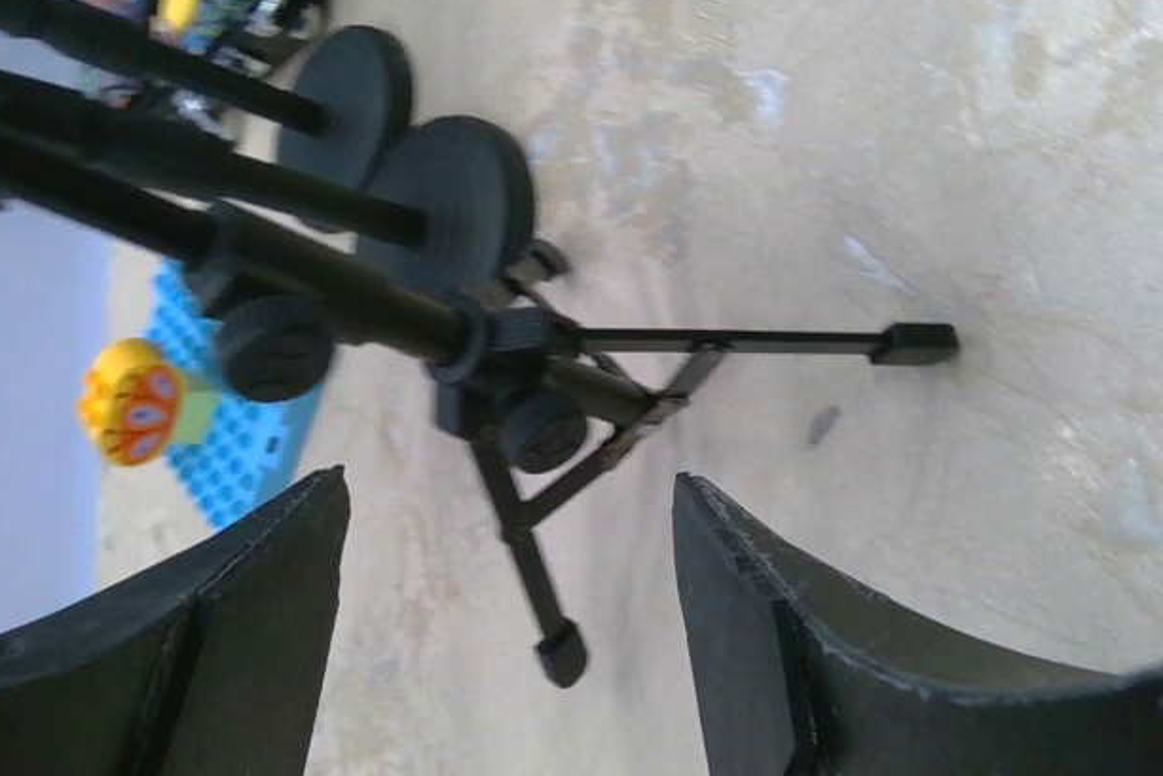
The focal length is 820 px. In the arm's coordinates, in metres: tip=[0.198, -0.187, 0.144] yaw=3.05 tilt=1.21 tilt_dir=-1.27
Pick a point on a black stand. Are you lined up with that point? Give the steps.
Black stand: pixel (526, 376)
Spot straight below the gripper: (834, 507)
Offset right in the picture: about -0.025 m
Offset up in the picture: about 0.028 m
Picture right, in the arm's axes = (cos(yaw), sin(yaw)) = (cos(3.05), sin(3.05)) = (-0.996, 0.091)
Picture up, in the arm's axes = (-sin(yaw), cos(yaw)) = (-0.091, -0.996)
Move = offset right * picture right + offset up * picture up = -0.025 * (-0.996, 0.091) + 0.028 * (-0.091, -0.996) = (0.022, -0.030) m
Target = tip + move = (0.198, -0.187) + (0.022, -0.030) = (0.220, -0.217) m
Distance to move = sqrt(0.022^2 + (-0.030)^2) = 0.037 m
Lined up (within 0.02 m)? 0.037 >= 0.02, so no
